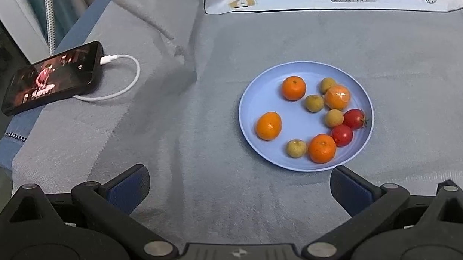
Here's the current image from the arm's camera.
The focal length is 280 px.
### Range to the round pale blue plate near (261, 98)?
about 41.3 centimetres

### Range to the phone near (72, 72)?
about 27.5 centimetres

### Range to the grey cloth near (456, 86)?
about 37.8 centimetres

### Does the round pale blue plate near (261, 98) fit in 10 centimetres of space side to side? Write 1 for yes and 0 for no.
0

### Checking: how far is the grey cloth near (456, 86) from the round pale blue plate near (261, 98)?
about 34.6 centimetres

